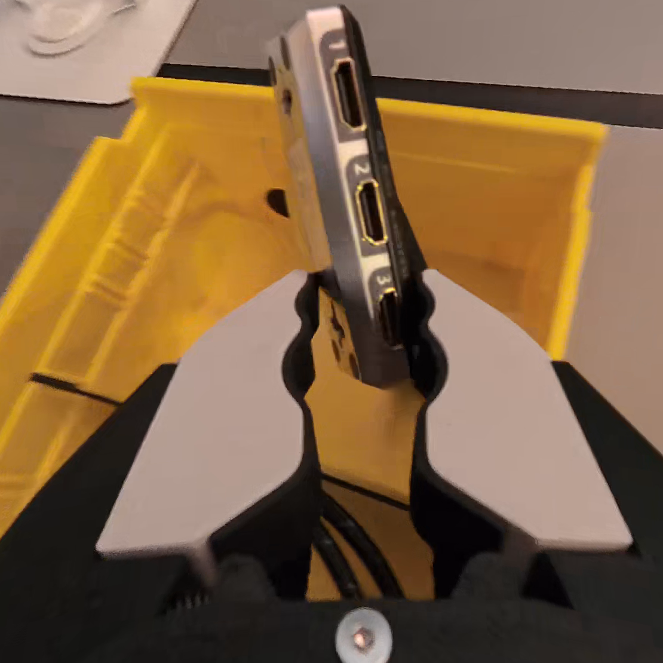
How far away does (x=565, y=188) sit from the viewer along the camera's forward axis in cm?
18.4

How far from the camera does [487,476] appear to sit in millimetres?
72

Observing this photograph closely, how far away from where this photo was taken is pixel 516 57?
11.68 inches

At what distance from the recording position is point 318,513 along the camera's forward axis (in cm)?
8.3

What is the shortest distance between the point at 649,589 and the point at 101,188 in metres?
0.248

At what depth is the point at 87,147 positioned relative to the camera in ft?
1.243

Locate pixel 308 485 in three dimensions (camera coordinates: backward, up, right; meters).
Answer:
(-0.076, -0.023, -0.003)

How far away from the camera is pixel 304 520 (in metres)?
0.079

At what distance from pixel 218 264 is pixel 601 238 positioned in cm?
22.5

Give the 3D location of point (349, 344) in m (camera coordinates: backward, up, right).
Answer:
(-0.130, -0.003, 0.006)

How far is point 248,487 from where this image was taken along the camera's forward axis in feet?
0.240

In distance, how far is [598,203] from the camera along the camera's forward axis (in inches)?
9.97

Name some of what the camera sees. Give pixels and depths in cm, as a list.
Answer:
- yellow bin (567, 221): 16.6 cm
- HDMI switch (344, 190): 11.7 cm

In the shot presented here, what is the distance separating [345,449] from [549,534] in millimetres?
190
